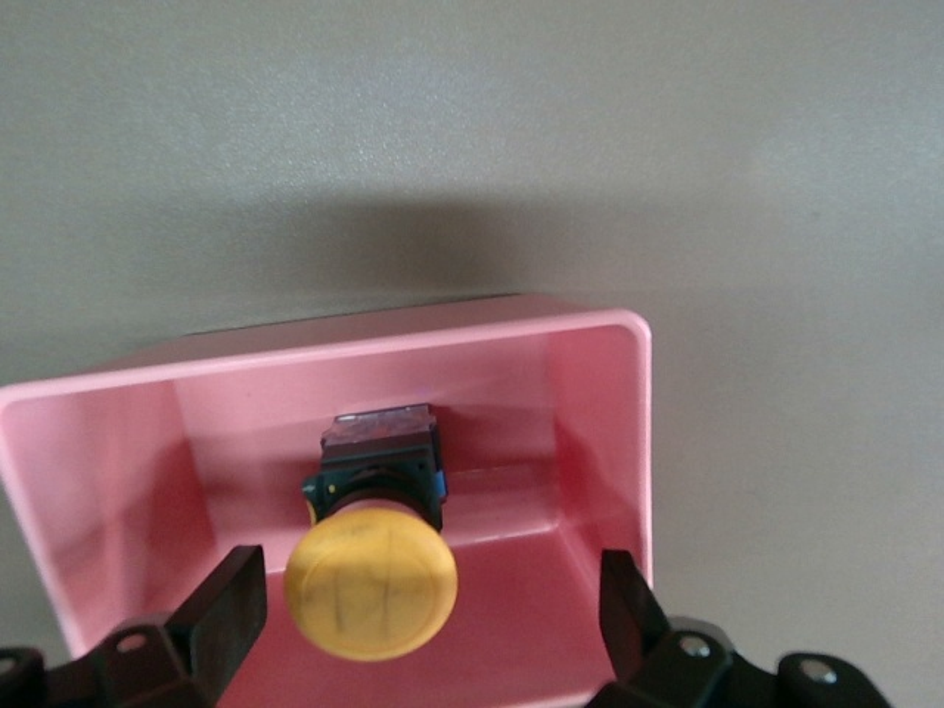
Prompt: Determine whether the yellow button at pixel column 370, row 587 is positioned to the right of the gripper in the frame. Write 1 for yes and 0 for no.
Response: 0

